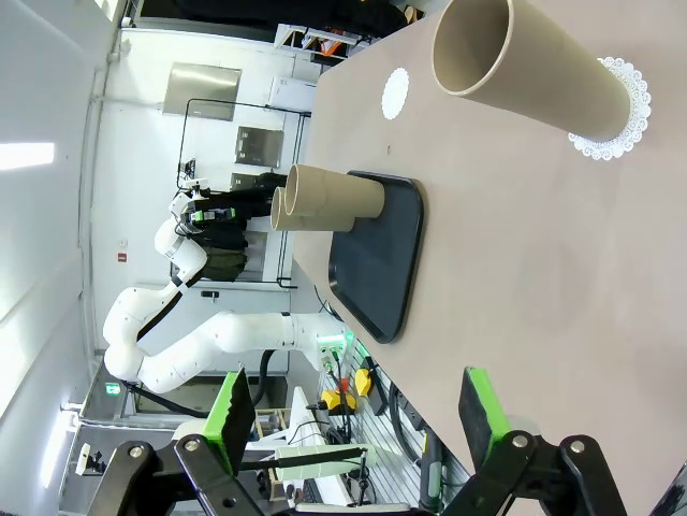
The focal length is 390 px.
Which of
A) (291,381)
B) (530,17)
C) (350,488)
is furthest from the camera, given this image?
(291,381)

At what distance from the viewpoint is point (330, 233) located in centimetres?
92.0

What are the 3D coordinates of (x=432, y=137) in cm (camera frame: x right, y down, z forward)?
(12.5, -19.0, 53.0)

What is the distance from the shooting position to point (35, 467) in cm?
213.5

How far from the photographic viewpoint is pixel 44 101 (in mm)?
2194

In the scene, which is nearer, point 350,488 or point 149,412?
point 350,488

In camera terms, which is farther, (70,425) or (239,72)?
(239,72)

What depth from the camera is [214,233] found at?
395.7cm

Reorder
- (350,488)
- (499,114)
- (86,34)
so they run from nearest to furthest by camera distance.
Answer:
(499,114), (350,488), (86,34)

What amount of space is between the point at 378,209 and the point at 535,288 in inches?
14.10

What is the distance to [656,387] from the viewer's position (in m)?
0.21

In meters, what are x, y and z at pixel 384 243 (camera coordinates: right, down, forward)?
(0.066, -0.043, 0.649)

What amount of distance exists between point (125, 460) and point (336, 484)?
3.589 feet

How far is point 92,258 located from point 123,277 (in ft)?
1.49

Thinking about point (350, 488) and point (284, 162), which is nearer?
point (350, 488)

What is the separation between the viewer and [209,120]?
397.1cm

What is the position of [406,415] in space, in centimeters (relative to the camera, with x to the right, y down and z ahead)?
(13.3, 32.0, 80.6)

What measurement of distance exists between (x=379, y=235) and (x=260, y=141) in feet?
12.93

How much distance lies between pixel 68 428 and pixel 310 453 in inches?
137.16

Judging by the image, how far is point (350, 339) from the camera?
1103 mm

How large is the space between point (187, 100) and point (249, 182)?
120.6 centimetres

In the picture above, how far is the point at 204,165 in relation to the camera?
13.350 ft

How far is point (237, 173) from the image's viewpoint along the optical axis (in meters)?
4.22
